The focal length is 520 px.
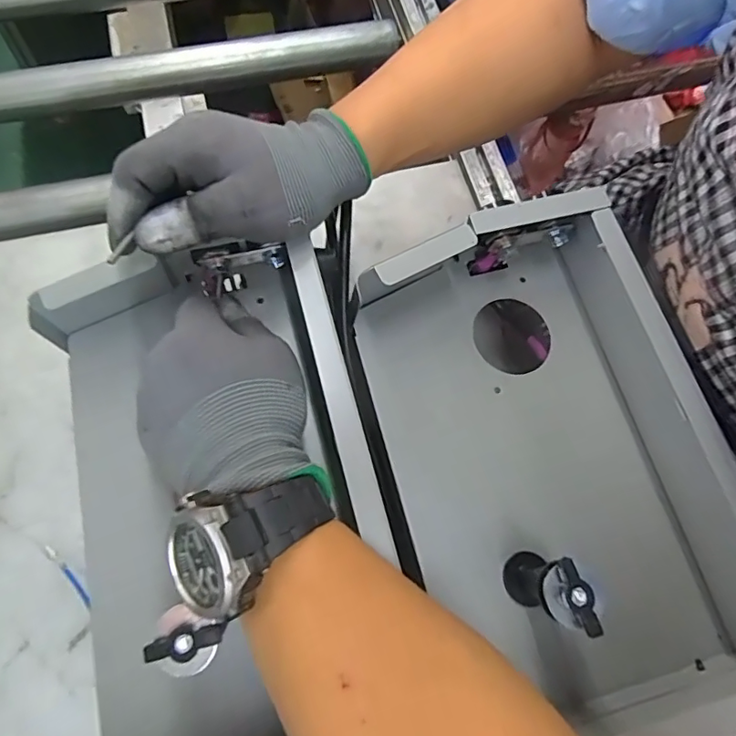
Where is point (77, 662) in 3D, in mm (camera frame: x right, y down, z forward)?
(-203, 199, 367)

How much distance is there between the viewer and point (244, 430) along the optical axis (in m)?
0.249

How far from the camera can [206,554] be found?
0.226m

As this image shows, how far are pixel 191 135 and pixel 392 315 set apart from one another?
17.7cm

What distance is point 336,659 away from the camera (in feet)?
0.672

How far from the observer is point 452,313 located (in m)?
0.369

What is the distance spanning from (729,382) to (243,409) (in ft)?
0.872

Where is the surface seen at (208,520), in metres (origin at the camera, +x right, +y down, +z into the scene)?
(-0.067, 0.060, 0.215)

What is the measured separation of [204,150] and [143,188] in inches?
1.43

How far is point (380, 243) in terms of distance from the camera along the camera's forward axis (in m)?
0.479

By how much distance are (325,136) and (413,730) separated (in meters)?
0.269

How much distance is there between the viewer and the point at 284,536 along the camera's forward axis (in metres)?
0.220

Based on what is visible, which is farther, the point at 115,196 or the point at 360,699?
the point at 115,196

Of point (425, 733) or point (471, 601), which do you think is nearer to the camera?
point (425, 733)

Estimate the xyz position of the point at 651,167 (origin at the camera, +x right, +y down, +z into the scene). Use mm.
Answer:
(246, -181, 466)

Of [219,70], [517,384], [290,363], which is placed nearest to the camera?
[290,363]

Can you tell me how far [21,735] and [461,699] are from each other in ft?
1.082

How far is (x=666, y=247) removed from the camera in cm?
33.2

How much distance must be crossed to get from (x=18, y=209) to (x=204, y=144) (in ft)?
1.102

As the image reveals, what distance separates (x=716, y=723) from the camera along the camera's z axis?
0.267m

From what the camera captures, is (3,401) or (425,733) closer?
(425,733)

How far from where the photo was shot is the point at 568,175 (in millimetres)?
1124

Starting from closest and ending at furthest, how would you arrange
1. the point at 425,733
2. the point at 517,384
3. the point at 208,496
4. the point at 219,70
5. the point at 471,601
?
the point at 425,733 < the point at 208,496 < the point at 471,601 < the point at 517,384 < the point at 219,70
